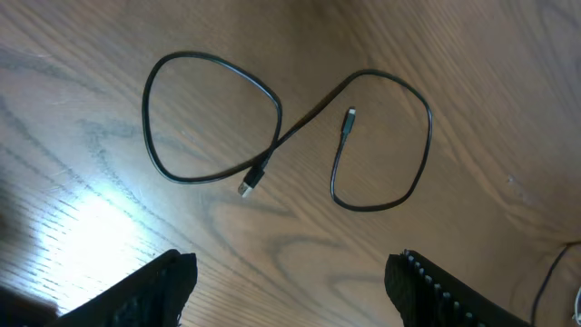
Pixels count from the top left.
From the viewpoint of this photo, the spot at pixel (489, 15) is 375 mm away.
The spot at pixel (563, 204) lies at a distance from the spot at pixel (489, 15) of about 371 mm.
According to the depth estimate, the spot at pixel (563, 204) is 514 mm from the camera.
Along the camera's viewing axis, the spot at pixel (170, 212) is 286 mm out.
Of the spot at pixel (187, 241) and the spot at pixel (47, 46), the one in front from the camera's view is the spot at pixel (47, 46).
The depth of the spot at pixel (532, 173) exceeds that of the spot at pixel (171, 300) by 381 mm.
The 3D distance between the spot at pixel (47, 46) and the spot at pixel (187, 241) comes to 202 mm.
